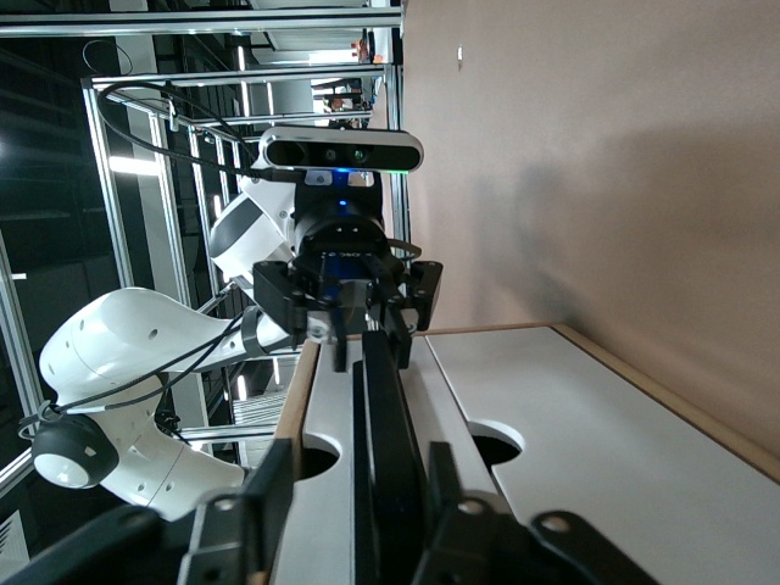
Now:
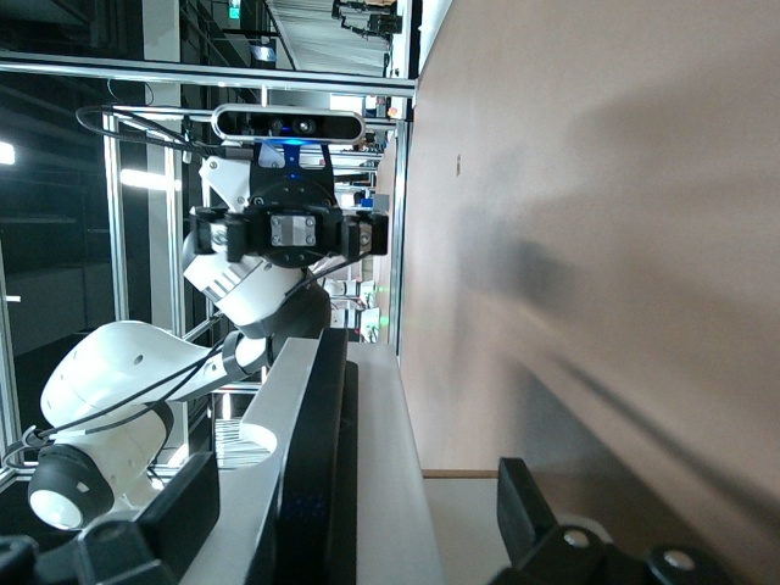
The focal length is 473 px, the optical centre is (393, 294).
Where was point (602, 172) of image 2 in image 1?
out of view
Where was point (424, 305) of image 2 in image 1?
[431, 227]
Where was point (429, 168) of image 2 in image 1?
[422, 86]
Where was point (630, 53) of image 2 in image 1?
out of view
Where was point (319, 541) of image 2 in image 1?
moved
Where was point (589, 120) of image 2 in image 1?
out of view
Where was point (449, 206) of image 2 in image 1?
[447, 108]
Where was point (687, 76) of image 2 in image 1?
out of view
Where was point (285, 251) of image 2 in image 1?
moved
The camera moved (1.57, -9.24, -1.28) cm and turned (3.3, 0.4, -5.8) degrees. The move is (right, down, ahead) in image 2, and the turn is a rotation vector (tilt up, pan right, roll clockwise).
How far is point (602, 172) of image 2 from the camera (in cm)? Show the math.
Match in image 1: out of view, so can't triangulate
Depth ≈ 27.4 cm
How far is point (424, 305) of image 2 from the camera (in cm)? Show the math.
Match in image 1: (431, 227)
Lens distortion: small
Without the rotation = (431, 227) rotated by (-3.3, -0.4, 5.8) degrees = (433, 259)
Disparity in y = 259 - 305 = -46 px
Pixels from centre = 259 - 294 = -35 px
Depth = (focal length · move down - pixels from centre · move ahead) / disparity = (473 · (-9.24) - (-35) · (-1.28)) / (-46) = (-4370.52 - 44.8) / (-46) = -4415.32 / (-46) = 96.0 cm
